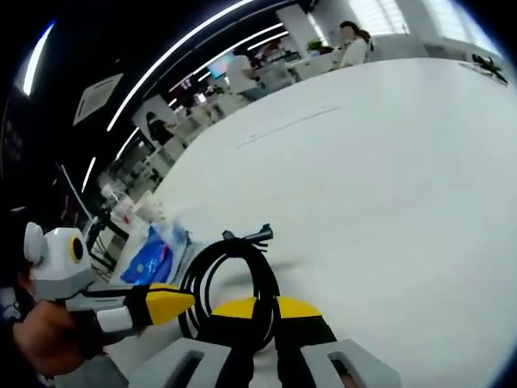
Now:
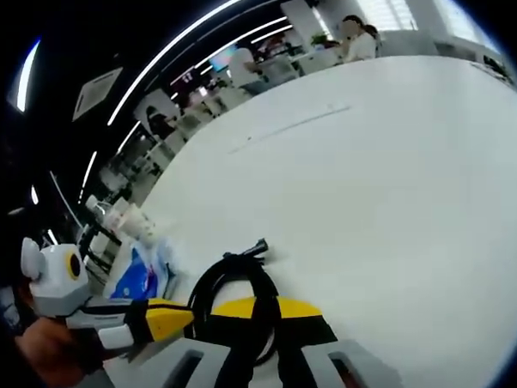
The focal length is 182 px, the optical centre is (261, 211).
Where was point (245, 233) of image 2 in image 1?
[257, 202]
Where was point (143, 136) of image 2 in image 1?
[142, 143]
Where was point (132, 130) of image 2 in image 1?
[131, 137]
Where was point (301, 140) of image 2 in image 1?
[299, 133]
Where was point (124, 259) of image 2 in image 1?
[132, 249]
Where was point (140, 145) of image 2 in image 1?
[138, 152]
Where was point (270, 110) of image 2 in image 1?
[271, 111]
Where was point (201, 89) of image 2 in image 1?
[199, 96]
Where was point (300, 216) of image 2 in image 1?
[302, 184]
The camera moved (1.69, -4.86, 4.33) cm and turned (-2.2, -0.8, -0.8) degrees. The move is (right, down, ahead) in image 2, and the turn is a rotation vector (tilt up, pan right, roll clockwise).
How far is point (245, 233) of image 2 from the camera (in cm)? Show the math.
Same point in image 1: (257, 202)
Lens distortion: small
Corrected for the turn = (257, 202) rotated by (2.2, 0.8, 0.8) degrees = (260, 195)
Shift in y = 195 − 233 = -38 px
Pixels from centre = 195 − 211 = -16 px
Depth = (focal length × move down − pixels from centre × move ahead) / shift = (182 × (-4.86) − (-16) × 4.33) / (-38) = (-884.52 − (-69.28)) / (-38) = -815.24 / (-38) = 21.5 cm
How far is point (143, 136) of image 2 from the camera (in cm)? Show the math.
Same point in image 1: (142, 143)
Lens distortion: too large to triangulate
Depth ≈ 375.3 cm
